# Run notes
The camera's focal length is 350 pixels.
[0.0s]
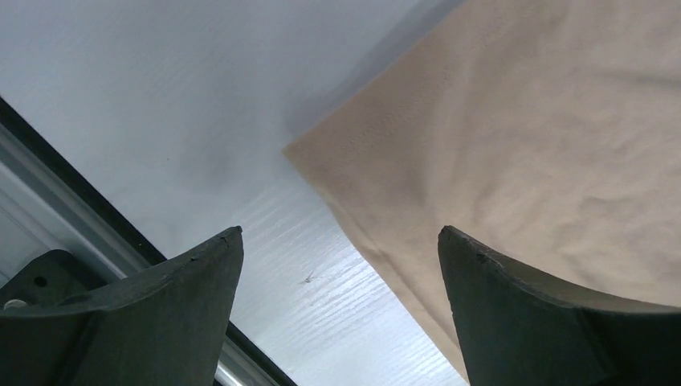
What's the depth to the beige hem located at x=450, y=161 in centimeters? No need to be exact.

17 centimetres.

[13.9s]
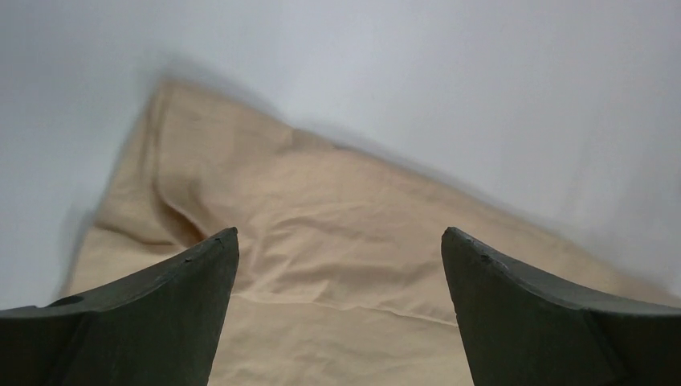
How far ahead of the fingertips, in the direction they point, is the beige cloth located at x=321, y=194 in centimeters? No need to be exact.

10 centimetres.

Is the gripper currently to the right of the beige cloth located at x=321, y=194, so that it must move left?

Yep.

